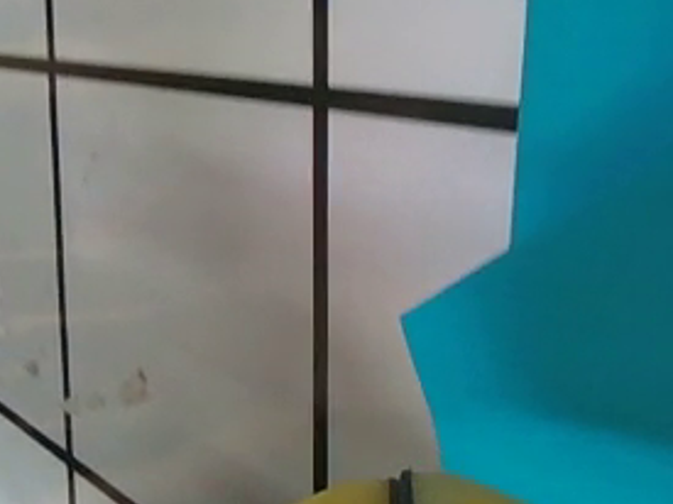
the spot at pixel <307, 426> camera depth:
17.5 centimetres.
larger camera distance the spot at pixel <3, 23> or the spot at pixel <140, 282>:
The spot at pixel <3, 23>.
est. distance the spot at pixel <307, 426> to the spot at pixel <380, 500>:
9.0 centimetres.
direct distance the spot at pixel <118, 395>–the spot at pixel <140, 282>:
3.1 centimetres.
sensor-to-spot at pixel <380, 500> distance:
8.6 centimetres.
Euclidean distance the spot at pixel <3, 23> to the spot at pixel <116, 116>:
6.1 centimetres.
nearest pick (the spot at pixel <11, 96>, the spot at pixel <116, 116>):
The spot at pixel <116, 116>.
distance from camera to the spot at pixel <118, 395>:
22.8 centimetres.
